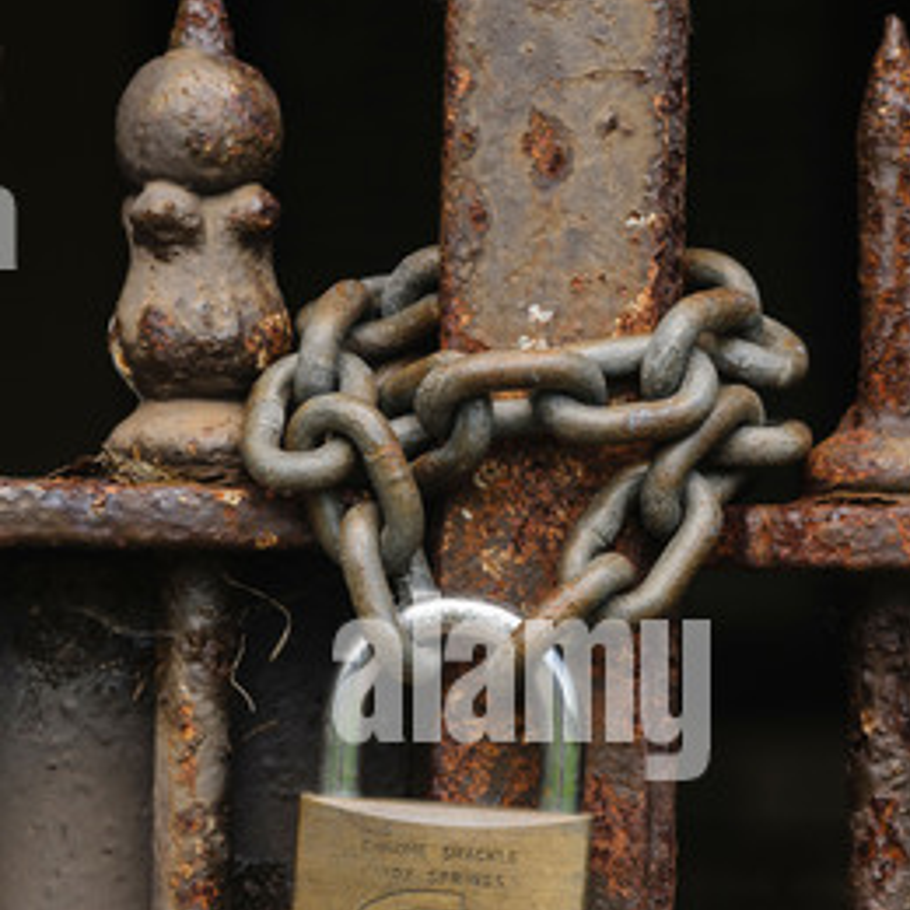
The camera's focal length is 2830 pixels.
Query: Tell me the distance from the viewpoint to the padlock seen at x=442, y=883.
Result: 19.1 in
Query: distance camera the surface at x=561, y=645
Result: 19.3 in
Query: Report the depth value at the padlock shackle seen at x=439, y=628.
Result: 19.2 in
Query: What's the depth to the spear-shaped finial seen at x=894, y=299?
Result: 19.9 in
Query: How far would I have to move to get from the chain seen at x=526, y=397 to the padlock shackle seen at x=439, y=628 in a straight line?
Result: 1.7 in
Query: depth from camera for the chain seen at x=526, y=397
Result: 19.3 in
